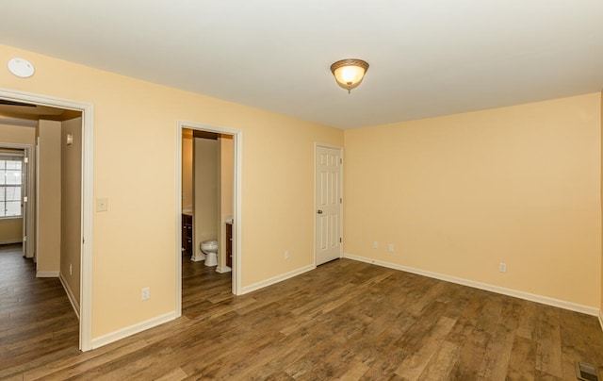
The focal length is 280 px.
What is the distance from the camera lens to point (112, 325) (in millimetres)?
2527

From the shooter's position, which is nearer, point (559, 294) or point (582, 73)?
point (582, 73)

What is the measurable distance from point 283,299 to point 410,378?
172cm

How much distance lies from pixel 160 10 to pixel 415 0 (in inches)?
57.0

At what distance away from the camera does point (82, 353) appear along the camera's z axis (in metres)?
2.34

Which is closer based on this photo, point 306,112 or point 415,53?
point 415,53

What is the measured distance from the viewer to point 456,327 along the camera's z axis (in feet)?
9.15

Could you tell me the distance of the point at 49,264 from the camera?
4.22 m

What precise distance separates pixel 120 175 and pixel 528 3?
322 cm

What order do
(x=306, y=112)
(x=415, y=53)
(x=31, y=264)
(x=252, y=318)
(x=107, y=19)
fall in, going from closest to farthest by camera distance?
1. (x=107, y=19)
2. (x=415, y=53)
3. (x=252, y=318)
4. (x=306, y=112)
5. (x=31, y=264)

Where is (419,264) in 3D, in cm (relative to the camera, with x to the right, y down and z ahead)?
(187, 117, 441)

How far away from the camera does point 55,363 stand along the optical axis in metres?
2.20

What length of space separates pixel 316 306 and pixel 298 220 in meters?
1.47

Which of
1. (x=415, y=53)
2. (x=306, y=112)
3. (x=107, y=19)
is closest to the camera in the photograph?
(x=107, y=19)

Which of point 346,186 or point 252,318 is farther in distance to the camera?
point 346,186

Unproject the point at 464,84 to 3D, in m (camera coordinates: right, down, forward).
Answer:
(1.62, -1.06, 2.78)

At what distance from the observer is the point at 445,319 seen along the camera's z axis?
2.97m

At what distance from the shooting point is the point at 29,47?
2.05 meters

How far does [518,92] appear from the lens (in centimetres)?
302

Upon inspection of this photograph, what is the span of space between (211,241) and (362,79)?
142 inches

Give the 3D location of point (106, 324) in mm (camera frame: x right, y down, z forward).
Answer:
(-1744, 1204, 2494)

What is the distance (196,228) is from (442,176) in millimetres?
4139

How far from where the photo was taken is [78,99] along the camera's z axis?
7.65 ft
